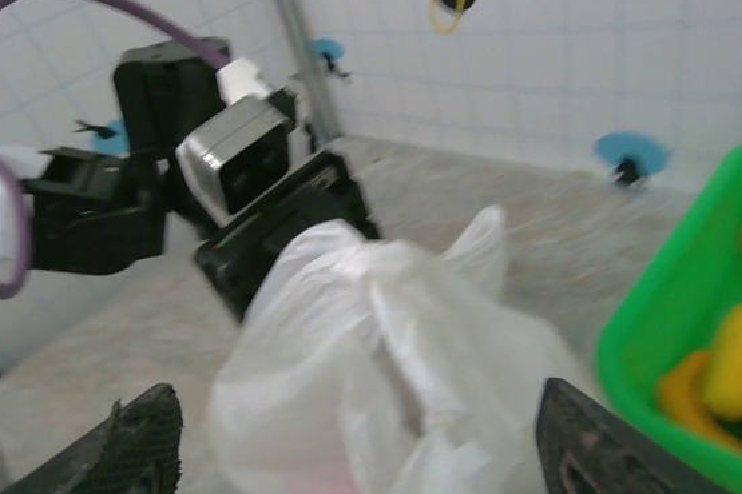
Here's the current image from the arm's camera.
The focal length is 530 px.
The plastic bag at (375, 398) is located 162 millimeters from the end effector's fingertips.
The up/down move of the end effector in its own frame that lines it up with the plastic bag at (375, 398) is 113 millimeters down.
